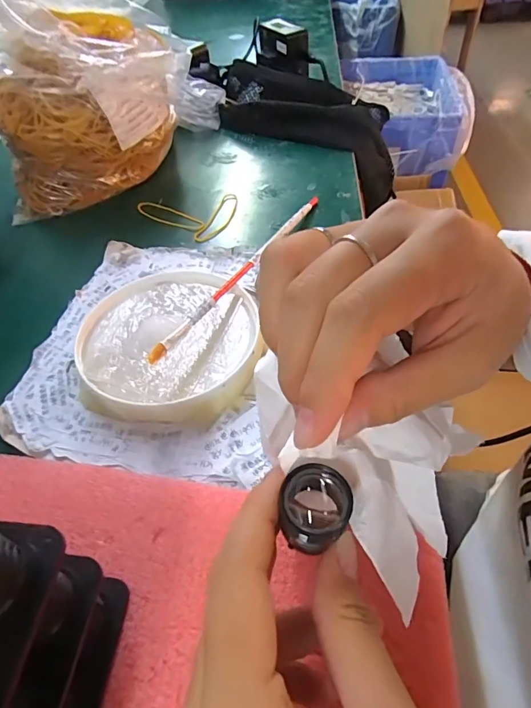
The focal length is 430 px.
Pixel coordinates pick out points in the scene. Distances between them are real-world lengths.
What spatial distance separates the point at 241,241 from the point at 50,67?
21.4 cm

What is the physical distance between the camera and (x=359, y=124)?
0.479 m

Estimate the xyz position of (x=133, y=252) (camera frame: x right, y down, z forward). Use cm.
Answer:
(-11.2, -8.6, 35.9)

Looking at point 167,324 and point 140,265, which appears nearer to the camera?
point 167,324

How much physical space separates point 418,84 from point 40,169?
1535mm

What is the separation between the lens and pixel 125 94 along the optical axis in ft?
1.211

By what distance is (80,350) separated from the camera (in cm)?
27.4

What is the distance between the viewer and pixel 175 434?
9.74 inches

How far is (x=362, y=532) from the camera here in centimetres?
14.4

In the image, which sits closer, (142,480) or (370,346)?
(370,346)

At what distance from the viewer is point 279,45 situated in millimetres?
544

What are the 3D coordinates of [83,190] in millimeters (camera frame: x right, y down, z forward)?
(-175, -157, 409)

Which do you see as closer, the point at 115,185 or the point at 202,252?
the point at 202,252

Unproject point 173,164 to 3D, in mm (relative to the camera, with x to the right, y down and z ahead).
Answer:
(-101, -208, 467)

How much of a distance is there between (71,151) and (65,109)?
0.105ft

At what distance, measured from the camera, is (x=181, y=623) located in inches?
7.08

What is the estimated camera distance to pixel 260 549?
0.124 m

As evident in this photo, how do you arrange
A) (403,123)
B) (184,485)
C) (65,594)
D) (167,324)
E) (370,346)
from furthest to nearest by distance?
(403,123), (167,324), (184,485), (65,594), (370,346)

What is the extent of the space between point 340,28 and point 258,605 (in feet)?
8.009

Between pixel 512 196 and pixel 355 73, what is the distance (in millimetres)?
923

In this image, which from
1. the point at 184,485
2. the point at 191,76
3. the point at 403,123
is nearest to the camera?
the point at 184,485

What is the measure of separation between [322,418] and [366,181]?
1.426ft

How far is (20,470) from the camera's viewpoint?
22.9 cm
